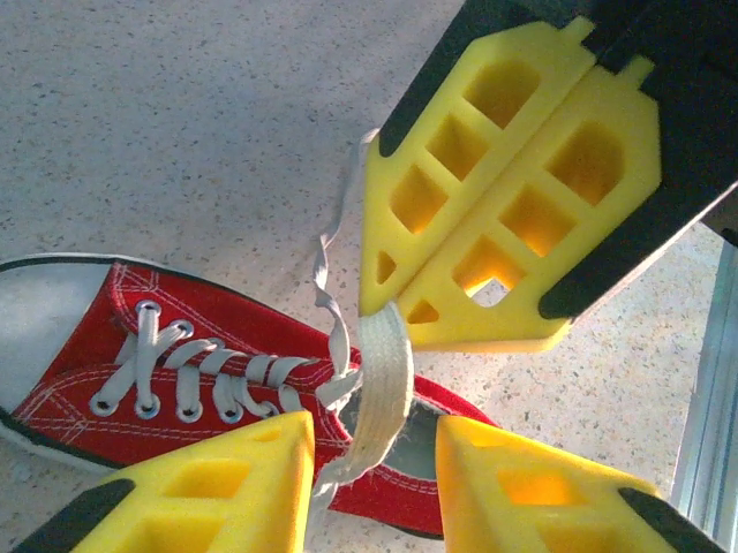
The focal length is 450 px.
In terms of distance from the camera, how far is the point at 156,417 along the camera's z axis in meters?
0.169

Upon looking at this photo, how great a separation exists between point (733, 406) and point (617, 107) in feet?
1.130

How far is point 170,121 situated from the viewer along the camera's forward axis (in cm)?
28.2

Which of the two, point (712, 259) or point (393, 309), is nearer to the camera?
point (393, 309)

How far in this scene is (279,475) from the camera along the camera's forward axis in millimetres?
66

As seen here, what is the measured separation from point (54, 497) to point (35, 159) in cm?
17.7

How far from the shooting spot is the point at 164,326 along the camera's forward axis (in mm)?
188

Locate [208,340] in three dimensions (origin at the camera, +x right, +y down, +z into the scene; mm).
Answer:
(-68, 27, 191)

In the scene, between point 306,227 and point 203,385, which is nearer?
point 203,385

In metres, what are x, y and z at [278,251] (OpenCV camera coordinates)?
(-0.053, -0.014, 0.262)

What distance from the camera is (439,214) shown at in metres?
0.081

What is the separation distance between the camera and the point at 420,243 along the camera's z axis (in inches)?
3.29

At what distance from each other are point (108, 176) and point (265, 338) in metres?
0.142

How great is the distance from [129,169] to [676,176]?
273mm

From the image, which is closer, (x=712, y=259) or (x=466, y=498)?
(x=466, y=498)

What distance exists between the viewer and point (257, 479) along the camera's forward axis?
6.6 centimetres

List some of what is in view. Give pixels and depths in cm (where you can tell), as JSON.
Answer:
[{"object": "metal rail", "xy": [709, 403], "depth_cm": 30.1}, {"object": "flat lace", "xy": [381, 380]}]

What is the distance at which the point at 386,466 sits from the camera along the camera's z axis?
0.552 feet
